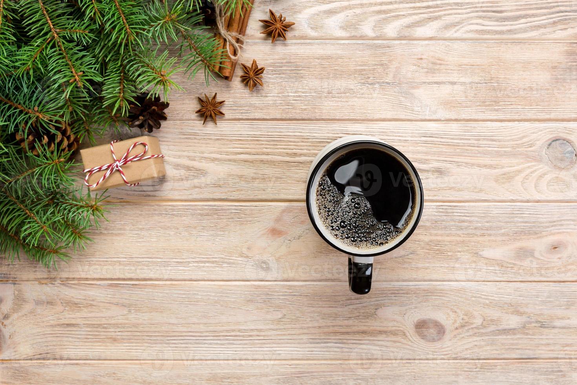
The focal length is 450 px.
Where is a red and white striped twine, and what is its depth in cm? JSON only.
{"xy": [119, 164], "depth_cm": 35.4}
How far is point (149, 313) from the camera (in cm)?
38.9
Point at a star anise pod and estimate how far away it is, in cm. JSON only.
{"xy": [276, 26], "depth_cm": 37.0}
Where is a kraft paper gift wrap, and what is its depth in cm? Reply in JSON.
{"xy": [128, 169], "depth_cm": 35.7}
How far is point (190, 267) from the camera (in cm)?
38.7
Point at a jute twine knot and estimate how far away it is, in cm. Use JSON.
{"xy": [228, 34], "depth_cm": 36.4}
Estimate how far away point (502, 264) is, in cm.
38.8
